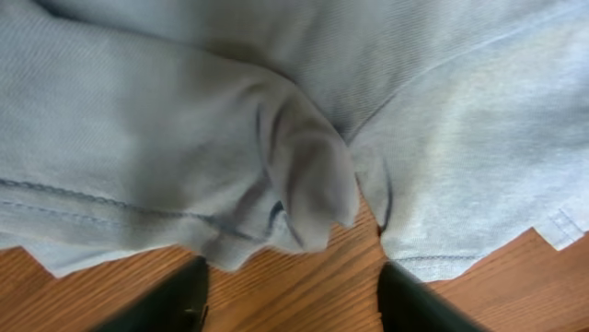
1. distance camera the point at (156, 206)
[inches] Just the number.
5.4
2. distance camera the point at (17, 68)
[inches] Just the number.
4.1
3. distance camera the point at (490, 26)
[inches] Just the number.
4.0
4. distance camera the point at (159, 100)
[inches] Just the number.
4.4
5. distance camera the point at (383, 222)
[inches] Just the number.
6.0
